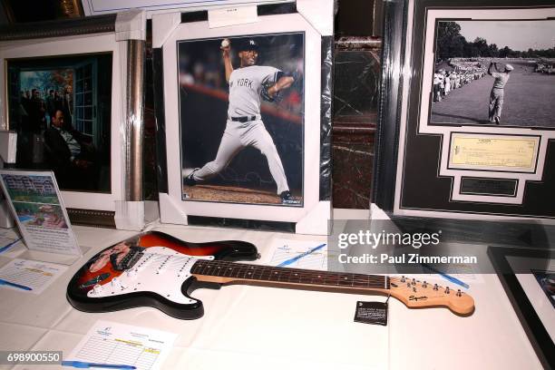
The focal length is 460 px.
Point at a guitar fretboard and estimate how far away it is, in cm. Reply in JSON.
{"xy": [288, 275], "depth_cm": 108.6}
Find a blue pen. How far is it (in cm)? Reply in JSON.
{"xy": [300, 256], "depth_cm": 121.9}
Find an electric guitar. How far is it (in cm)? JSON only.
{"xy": [217, 267], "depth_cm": 111.6}
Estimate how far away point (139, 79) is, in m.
1.348
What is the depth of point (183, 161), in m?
1.404
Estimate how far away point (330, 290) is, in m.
1.085
